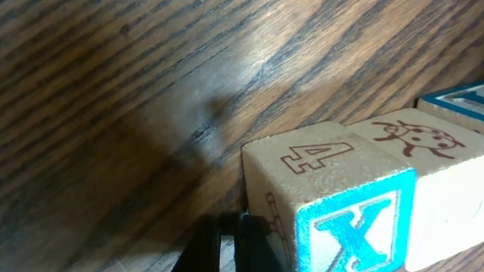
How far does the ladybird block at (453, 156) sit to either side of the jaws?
right 58 mm
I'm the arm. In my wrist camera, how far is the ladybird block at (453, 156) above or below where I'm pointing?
up 30 mm
